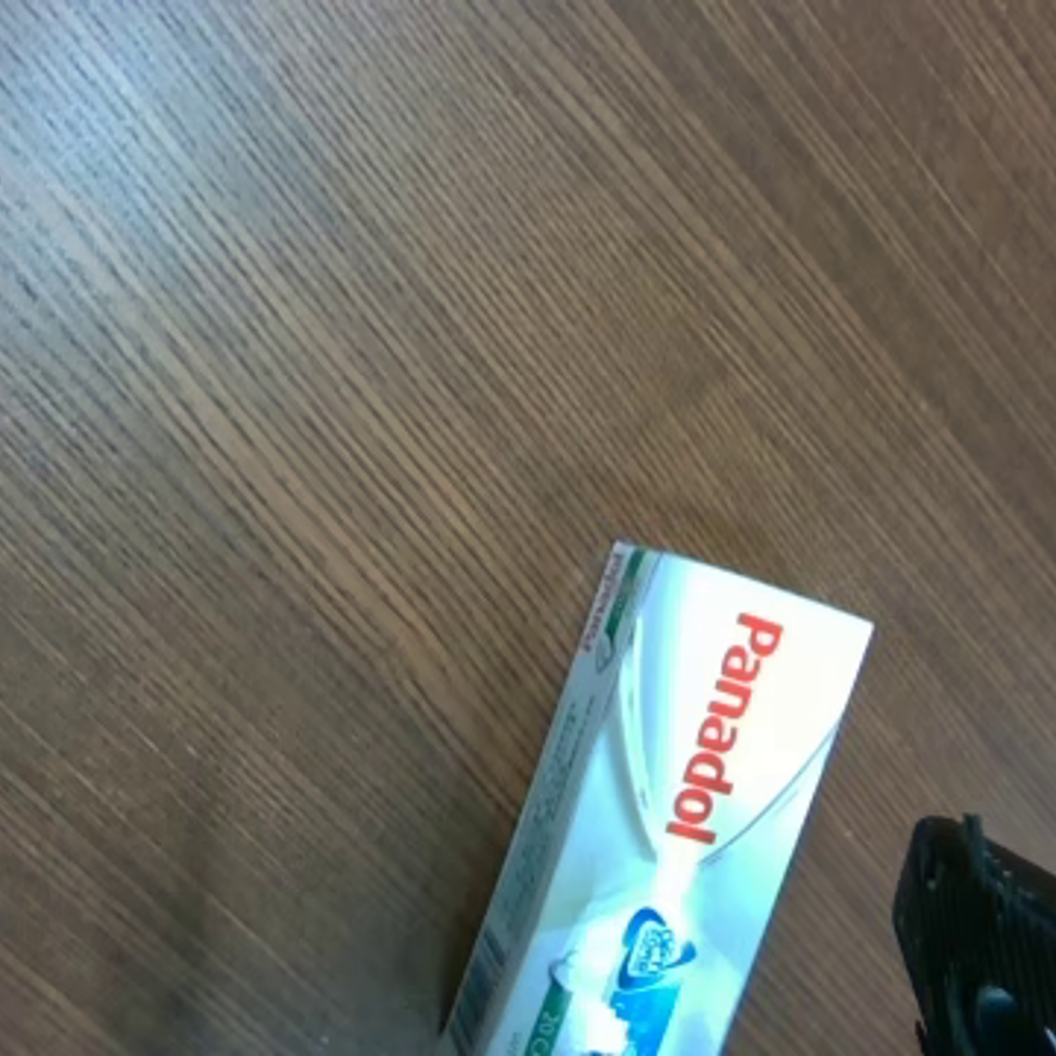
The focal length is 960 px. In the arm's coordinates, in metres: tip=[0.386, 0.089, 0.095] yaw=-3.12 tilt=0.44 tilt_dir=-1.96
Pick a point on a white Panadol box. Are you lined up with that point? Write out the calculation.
White Panadol box: at (717, 658)
Going straight down, the gripper lands at: (350, 660)
Error right in the image: about 0.071 m
Error up in the image: about 0.003 m
Image right, in the arm's axes = (cos(yaw), sin(yaw)) = (cos(-3.12), sin(-3.12)) = (-1.000, -0.022)
Image up, in the arm's axes = (-sin(yaw), cos(yaw)) = (0.022, -1.000)
Move = error right * image right + error up * image up = 0.071 * (-1.000, -0.022) + 0.003 * (0.022, -1.000) = (-0.071, -0.005) m
Goal = tip + move = (0.386, 0.089) + (-0.071, -0.005) = (0.315, 0.084) m
Distance to move = sqrt((-0.071)^2 + (-0.005)^2) = 0.071 m
Lined up (within 0.02 m)? 0.071 >= 0.02, so no
